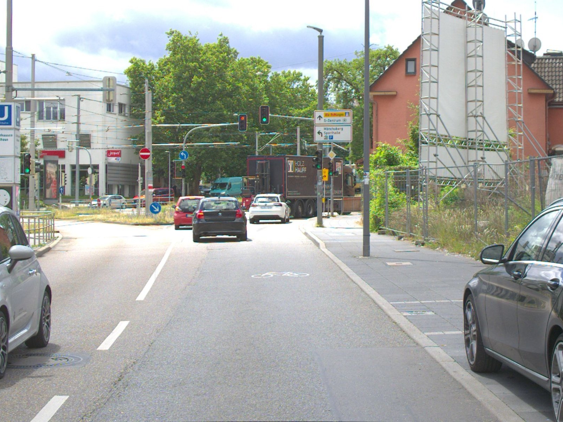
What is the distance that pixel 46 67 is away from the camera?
79.8 metres

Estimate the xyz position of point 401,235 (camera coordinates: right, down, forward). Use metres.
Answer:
(3.69, 0.76, 37.05)

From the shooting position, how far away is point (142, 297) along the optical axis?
19.6m

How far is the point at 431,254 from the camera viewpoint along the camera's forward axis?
29.0 metres

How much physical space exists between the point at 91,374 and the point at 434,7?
95.5 ft

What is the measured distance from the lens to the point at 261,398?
9.23m

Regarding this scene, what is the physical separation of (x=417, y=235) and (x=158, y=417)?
2762 cm

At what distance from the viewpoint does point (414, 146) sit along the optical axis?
2226 inches

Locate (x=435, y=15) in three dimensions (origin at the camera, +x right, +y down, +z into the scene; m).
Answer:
(4.87, -6.16, 38.25)

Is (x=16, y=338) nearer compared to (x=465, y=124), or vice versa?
(x=16, y=338)

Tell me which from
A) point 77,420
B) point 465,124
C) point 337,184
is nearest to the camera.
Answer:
point 77,420

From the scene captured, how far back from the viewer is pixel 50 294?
12256mm

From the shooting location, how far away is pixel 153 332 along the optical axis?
1435 centimetres

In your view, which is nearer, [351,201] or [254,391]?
[254,391]

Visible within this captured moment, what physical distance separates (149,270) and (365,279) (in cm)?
683

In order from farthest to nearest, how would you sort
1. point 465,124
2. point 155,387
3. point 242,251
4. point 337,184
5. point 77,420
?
point 337,184 → point 465,124 → point 242,251 → point 155,387 → point 77,420

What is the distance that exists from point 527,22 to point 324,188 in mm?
30788

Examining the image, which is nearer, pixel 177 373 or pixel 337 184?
pixel 177 373

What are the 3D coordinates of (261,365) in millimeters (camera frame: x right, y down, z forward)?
(-180, 1426, 11162)

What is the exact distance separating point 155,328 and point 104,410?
6141mm

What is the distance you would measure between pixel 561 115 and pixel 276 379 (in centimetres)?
5895

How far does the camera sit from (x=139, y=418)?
8.58m

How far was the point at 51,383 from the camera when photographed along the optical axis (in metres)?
10.3
